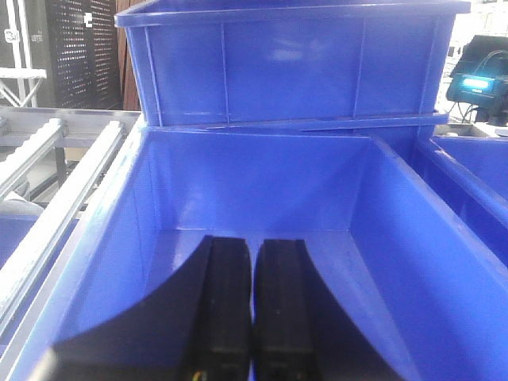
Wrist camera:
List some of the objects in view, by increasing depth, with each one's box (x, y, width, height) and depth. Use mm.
blue plastic bin: [11, 128, 497, 253], 407 mm
blue plastic bin: [412, 137, 96, 128], 482 mm
white metal rail: [0, 121, 123, 216], 515 mm
blue plastic bin: [116, 0, 354, 126], 536 mm
white metal rail: [0, 118, 63, 84], 805 mm
white metal rail: [0, 107, 140, 41], 1019 mm

